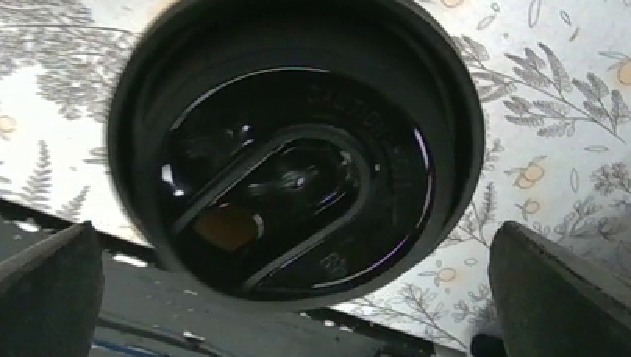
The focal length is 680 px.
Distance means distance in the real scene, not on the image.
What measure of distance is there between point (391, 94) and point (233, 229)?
0.157ft

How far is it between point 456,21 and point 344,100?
0.481 ft

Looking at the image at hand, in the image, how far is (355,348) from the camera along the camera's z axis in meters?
0.372

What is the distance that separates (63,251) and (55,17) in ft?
0.509

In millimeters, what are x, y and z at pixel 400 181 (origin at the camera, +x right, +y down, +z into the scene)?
(19, 1, 149)

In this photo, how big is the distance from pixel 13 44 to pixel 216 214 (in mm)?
153

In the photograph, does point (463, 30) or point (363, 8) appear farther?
point (463, 30)

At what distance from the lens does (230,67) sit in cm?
13.4

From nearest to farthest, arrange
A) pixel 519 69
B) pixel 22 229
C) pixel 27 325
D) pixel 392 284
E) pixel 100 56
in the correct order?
1. pixel 27 325
2. pixel 100 56
3. pixel 519 69
4. pixel 22 229
5. pixel 392 284

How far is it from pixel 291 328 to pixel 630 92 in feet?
0.657

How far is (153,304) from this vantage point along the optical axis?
1.119ft

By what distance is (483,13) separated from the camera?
0.266 meters

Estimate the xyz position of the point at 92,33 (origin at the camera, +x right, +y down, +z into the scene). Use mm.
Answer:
(-86, -56, 256)

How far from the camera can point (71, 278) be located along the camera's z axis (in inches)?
5.05

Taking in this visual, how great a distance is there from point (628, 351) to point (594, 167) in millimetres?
247

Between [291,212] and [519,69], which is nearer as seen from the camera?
[291,212]

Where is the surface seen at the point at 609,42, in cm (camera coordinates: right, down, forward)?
(12.2, -5.6, 27.9)

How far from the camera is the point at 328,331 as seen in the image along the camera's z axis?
0.363m

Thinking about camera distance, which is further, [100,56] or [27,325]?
[100,56]

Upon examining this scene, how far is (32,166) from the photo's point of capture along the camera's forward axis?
0.944 feet

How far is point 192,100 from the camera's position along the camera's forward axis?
5.33 inches

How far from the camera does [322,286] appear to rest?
0.538ft

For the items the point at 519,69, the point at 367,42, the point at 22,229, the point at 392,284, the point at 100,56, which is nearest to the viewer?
the point at 367,42
